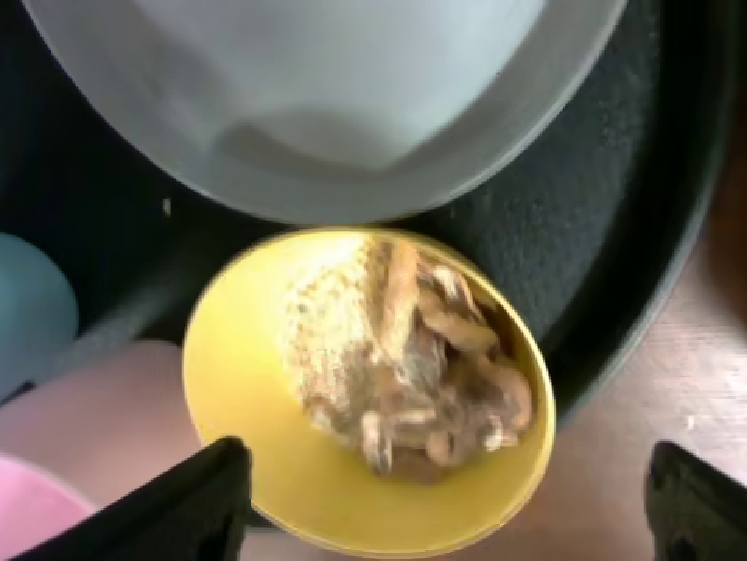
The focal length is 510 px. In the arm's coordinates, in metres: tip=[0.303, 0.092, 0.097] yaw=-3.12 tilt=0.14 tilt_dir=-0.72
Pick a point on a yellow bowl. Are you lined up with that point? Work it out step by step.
Yellow bowl: at (364, 515)
Where the gripper would land: (472, 304)
Gap right in the picture ≈ -0.036 m
Gap up in the picture ≈ -0.071 m
Picture right, in the arm's axes = (cos(yaw), sin(yaw)) = (cos(-3.12), sin(-3.12)) = (-1.000, -0.022)
Picture up, in the arm's axes = (-sin(yaw), cos(yaw)) = (0.022, -1.000)
Move = gap right × picture right + gap up × picture up = -0.036 × (-1.000, -0.022) + (-0.071) × (0.022, -1.000) = (0.034, 0.072) m
Goal = tip + move = (0.303, 0.092) + (0.034, 0.072) = (0.337, 0.164) m
Distance to move = √(0.034² + 0.072²) = 0.080 m
Lined up (within 0.02 m)? 0.080 ≥ 0.02, so no
